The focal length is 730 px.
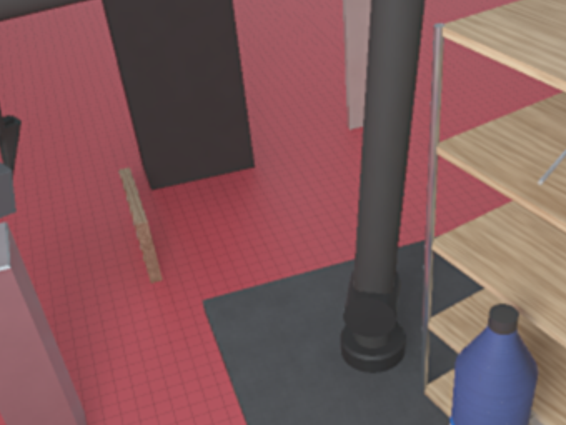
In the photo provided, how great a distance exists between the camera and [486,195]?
106.02 inches

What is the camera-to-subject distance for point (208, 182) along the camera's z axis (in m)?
2.924

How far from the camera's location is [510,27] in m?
0.714

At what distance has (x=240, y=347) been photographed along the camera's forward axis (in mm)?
1143

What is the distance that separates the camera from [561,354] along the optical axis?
878 mm

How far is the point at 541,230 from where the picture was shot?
2.870 ft

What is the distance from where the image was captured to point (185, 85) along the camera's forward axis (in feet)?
8.935

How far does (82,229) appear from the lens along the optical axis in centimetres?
273.0
